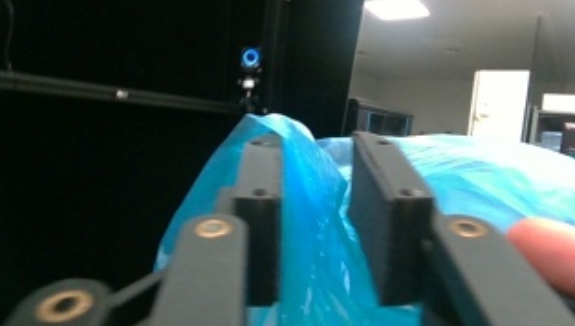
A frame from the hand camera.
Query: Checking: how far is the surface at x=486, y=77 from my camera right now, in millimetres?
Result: Close to 4594 millimetres.
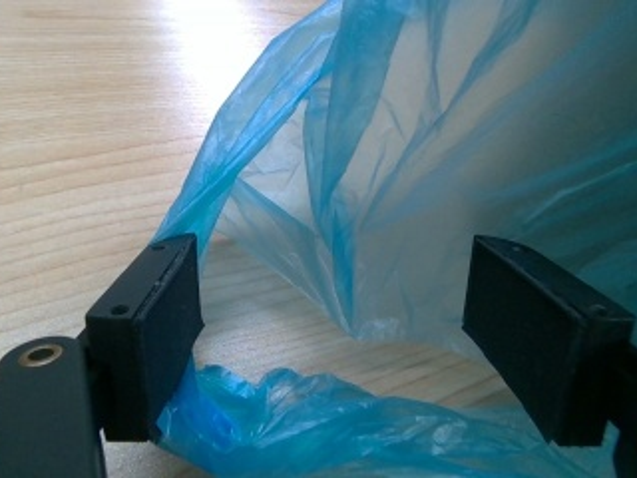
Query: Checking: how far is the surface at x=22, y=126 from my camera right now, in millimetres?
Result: Close to 154 millimetres.
